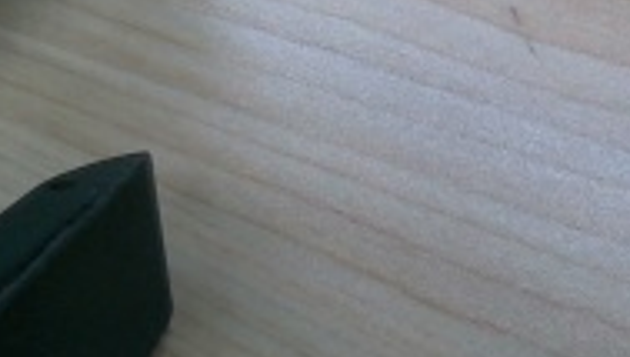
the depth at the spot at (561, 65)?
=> approx. 10.8 centimeters
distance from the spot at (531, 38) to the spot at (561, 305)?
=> approx. 4.3 centimeters
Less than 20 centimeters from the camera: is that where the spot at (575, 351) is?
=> yes
